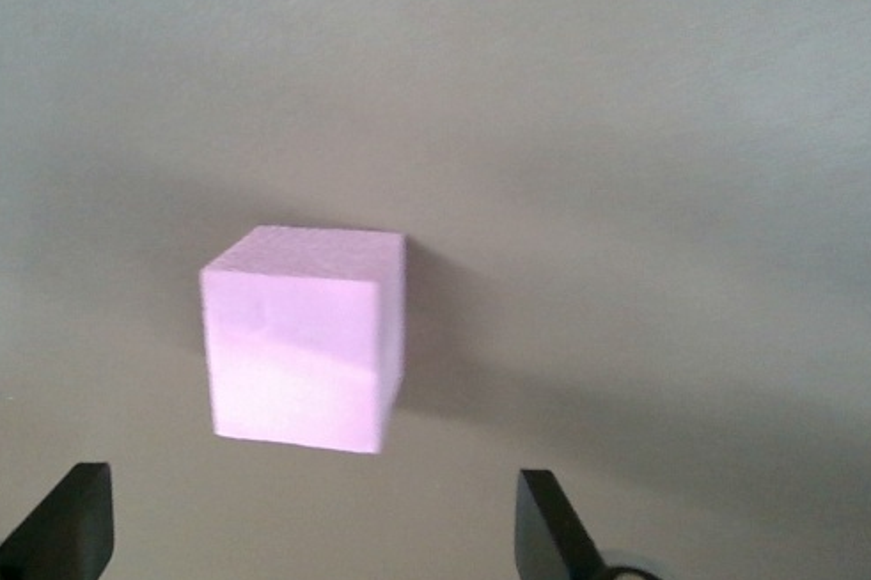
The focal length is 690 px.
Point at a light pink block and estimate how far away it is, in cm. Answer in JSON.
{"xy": [304, 305], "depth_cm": 22.3}
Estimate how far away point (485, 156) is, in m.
0.257
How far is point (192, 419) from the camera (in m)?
0.315
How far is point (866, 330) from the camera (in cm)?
24.7
